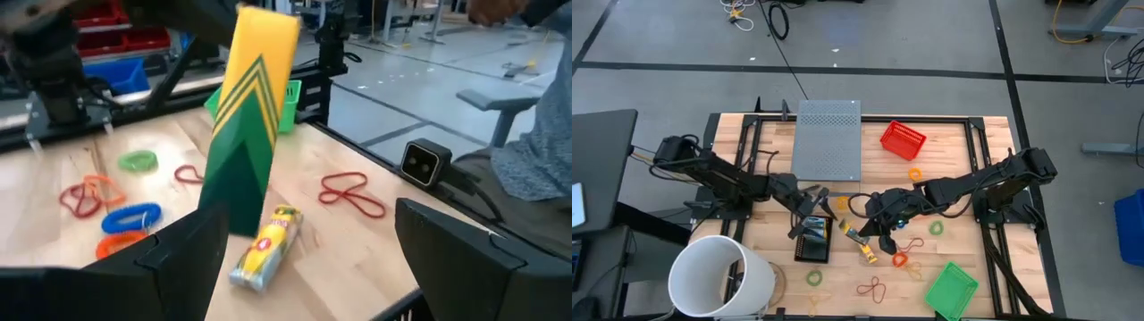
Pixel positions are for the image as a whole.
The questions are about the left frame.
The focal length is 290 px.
Q: how to center the jaws on the held box @ column 251, row 117? left or right, up or down, how much
(in cm) Tell me briefly.
A: That's 2.4 cm left and 3.4 cm up.
Q: What is the distance between the camera and the held box @ column 251, row 117? (in cm) Tell me briefly.
A: It's 10.9 cm away.
